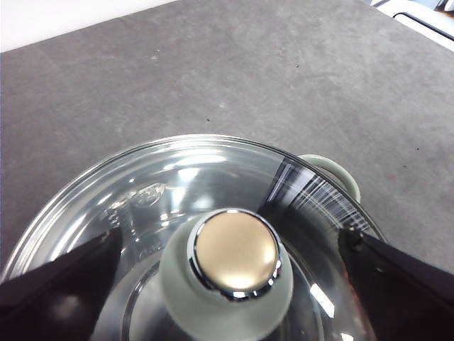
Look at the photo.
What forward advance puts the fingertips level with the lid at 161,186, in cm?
11.2 centimeters
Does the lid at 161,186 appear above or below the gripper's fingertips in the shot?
above
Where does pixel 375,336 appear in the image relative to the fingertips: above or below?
below
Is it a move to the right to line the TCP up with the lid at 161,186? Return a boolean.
false
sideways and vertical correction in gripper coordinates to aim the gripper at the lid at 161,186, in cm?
left by 5.4 centimeters; down by 2.6 centimeters
